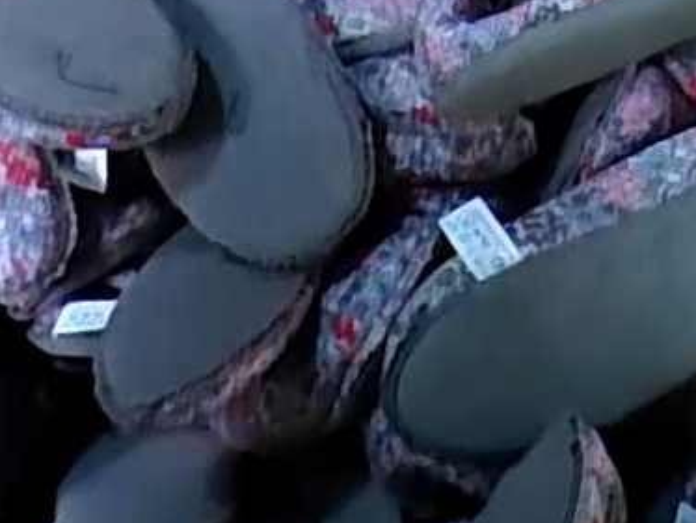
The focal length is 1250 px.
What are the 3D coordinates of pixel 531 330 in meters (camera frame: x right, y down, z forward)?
(0.073, 0.028, 0.496)

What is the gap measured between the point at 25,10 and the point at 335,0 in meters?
0.13

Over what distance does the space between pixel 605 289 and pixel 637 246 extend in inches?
0.83

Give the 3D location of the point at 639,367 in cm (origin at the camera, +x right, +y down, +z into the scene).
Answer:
(12.1, 4.4, 51.5)

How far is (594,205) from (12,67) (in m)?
0.23

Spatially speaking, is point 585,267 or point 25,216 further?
point 25,216

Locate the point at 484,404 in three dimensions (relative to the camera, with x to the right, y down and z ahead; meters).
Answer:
(0.057, 0.060, 0.521)

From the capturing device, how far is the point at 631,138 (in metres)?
0.53

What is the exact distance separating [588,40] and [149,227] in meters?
0.22

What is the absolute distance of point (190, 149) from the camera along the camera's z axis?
52.3cm

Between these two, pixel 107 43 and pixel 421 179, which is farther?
pixel 421 179

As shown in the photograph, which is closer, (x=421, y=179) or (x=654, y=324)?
(x=654, y=324)

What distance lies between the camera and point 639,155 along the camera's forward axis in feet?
1.68

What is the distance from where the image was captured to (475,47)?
47.8cm

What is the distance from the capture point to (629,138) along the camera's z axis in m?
0.53

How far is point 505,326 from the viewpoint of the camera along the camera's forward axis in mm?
496

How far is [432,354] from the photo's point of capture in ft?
1.68

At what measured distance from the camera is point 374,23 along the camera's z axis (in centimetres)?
54.2

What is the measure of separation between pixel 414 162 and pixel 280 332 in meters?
0.11

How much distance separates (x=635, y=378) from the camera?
0.52 metres

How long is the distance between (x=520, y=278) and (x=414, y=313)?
46 millimetres
